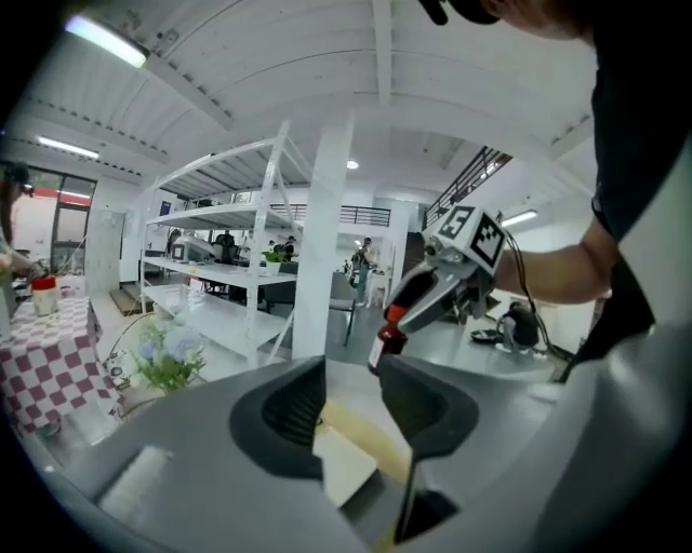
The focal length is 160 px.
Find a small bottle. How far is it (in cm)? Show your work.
Position in the image: (390, 340)
Edge pixels: (376, 336), (402, 347)
Apparent span = sqrt((402 - 376)^2 + (347 - 336)^2) = 28 px
Actual span ≈ 3.8 cm
Distance = focal length * actual span / apparent span = 160 * 3.8 / 28 = 21.7 cm
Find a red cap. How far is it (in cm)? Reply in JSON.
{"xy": [395, 311], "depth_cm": 22.4}
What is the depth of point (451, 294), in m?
0.175
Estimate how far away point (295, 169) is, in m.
1.095
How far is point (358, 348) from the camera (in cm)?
171.2
